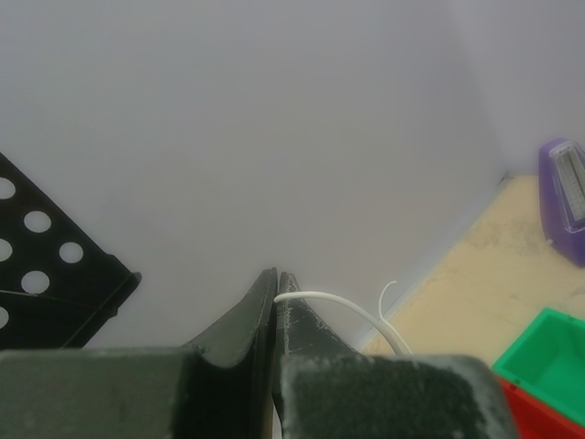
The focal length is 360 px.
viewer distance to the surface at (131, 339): 55.0 cm
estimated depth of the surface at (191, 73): 53.2 cm
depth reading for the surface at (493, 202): 83.1 cm
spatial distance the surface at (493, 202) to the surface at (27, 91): 89.7 cm
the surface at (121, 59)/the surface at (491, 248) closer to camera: the surface at (121, 59)
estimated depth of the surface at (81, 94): 47.3 cm
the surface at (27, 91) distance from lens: 44.6 cm
